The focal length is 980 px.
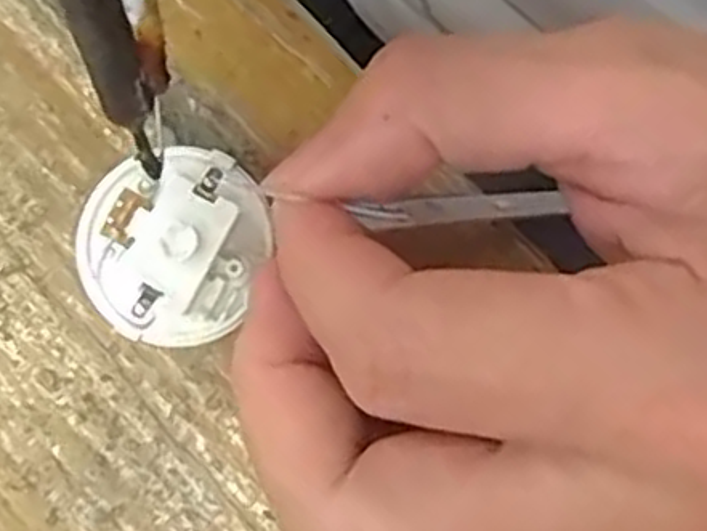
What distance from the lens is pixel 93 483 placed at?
18.8cm

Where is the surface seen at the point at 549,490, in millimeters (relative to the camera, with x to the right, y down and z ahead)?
(26, 30, 142)

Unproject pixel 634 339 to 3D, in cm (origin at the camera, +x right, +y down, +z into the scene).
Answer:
(3.3, 0.9, 12.8)

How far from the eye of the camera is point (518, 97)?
15.9 centimetres

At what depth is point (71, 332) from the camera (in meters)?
0.190

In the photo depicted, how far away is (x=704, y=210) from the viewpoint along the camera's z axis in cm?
14.5

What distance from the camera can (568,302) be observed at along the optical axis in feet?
0.439

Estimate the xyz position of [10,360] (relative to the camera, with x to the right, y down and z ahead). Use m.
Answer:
(-0.069, 0.019, 0.188)

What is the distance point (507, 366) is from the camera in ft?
0.436

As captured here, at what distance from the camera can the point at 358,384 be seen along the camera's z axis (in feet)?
0.467

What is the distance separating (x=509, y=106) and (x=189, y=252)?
2.41 inches

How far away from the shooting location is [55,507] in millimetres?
187

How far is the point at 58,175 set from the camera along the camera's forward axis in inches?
7.57
